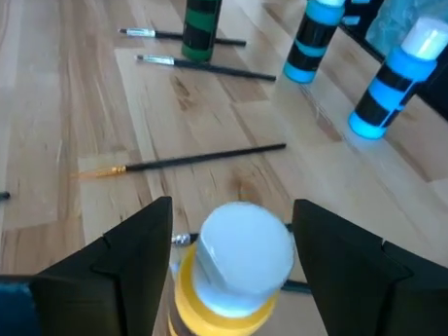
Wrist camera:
I'd like to know the width of the white cap at pixel [430, 35]. Write numbers in words.

three centimetres

Tell me the distance from the viewpoint to the white cap at pixel [430, 35]. Write numbers in words.

twenty-two centimetres

